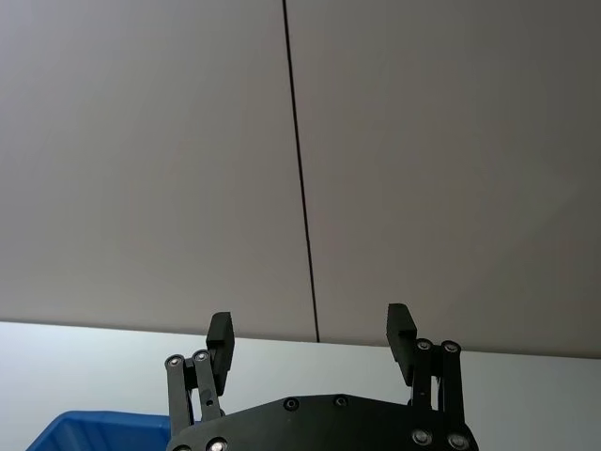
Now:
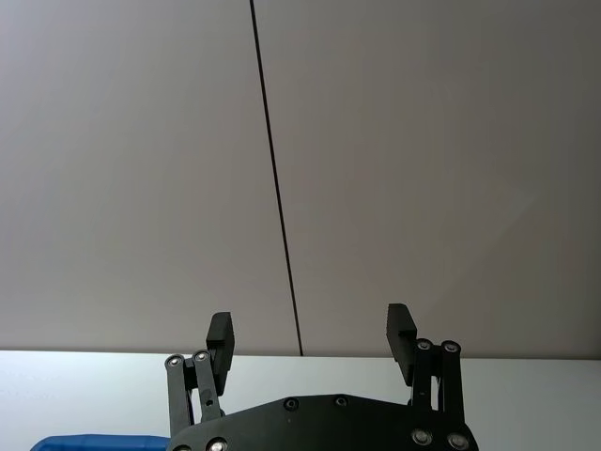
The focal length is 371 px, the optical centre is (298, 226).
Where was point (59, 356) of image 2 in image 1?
[78, 331]
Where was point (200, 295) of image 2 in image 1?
[217, 278]
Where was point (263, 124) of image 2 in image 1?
[288, 106]
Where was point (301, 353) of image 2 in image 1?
[318, 339]
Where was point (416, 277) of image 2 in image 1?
[439, 270]
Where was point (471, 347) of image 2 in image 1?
[492, 343]
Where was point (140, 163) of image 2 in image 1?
[161, 143]
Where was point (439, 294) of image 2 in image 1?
[461, 288]
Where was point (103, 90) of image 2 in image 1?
[126, 66]
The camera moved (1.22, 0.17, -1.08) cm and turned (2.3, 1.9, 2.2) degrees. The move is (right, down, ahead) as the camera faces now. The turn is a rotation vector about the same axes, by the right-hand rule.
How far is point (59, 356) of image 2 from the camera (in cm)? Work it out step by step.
Match in image 1: (78, 331)
Lens distortion: small
Without the rotation = (78, 331) rotated by (-2.3, -1.9, -2.2) degrees = (63, 359)
Disparity in x = 63 - 59 = 4 px, too small to triangulate
Estimated depth: about 65.3 cm
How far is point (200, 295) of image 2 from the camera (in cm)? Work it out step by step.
Match in image 1: (217, 278)
Lens distortion: small
Without the rotation = (217, 278) rotated by (-2.3, -1.9, -2.2) degrees = (206, 297)
Disparity in x = 206 - 200 = 6 px, too small to triangulate
Estimated depth: about 59.1 cm
